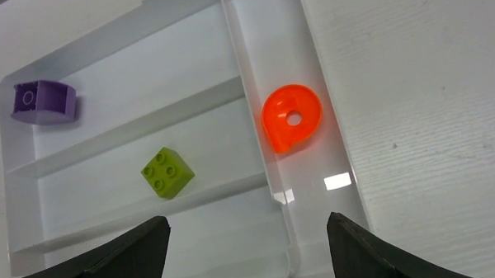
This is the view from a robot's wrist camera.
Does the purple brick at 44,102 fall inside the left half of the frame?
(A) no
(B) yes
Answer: (B) yes
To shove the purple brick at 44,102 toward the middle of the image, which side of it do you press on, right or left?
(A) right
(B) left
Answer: (B) left
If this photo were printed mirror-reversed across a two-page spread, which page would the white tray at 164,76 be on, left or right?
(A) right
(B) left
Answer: (A) right
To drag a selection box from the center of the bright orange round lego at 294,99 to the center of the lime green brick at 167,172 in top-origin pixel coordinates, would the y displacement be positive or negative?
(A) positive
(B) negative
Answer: (A) positive
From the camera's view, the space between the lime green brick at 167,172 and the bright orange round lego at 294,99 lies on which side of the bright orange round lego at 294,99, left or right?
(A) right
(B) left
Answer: (B) left
